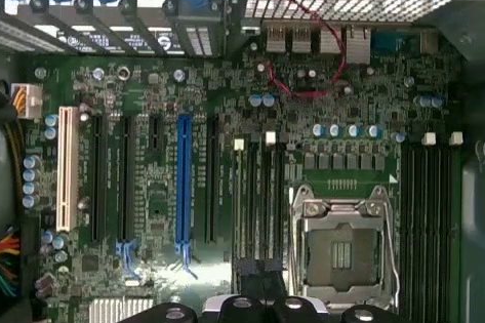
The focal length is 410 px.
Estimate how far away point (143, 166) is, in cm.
29.3
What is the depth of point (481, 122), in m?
0.281
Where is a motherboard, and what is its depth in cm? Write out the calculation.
Pixel: (179, 172)
Edge pixels: (25, 204), (443, 156)
Apparent size = √((443 - 25)² + (204 - 156)²) = 421 px
True size ≈ 30.4 cm
Distance = focal length · true size / apparent size = 410 · 30.4 / 421 = 29.6 cm
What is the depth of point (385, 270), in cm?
29.6
